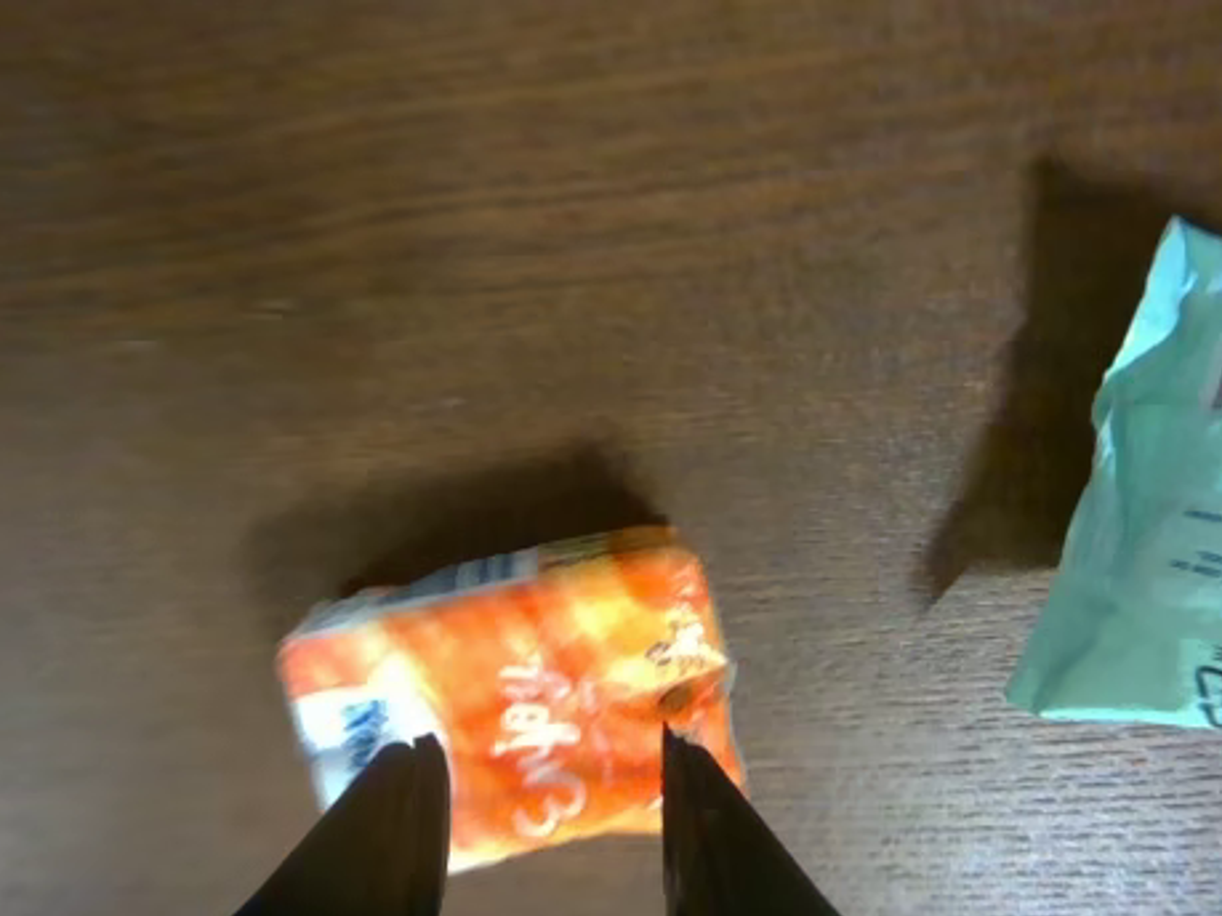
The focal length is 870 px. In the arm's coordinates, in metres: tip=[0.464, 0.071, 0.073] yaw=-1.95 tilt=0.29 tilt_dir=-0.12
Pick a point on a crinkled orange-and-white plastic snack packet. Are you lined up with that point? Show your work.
Crinkled orange-and-white plastic snack packet: pixel (533, 656)
Going straight down, the gripper lands at: (554, 638)
Offset right in the picture: about -0.004 m
Offset up in the picture: about -0.004 m
Picture right, in the arm's axes = (cos(yaw), sin(yaw)) = (cos(-1.95), sin(-1.95)) = (-0.370, -0.929)
Picture up, in the arm's axes = (-sin(yaw), cos(yaw)) = (0.929, -0.370)
Move = offset right * picture right + offset up * picture up = -0.004 * (-0.370, -0.929) + (-0.004) * (0.929, -0.370) = (-0.002, 0.005) m
Target = tip + move = (0.464, 0.071) + (-0.002, 0.005) = (0.462, 0.076) m
Length of the move = sqrt((-0.002)^2 + 0.005^2) = 0.005 m
Lined up (within 0.02 m)? 0.005 < 0.02, so yes
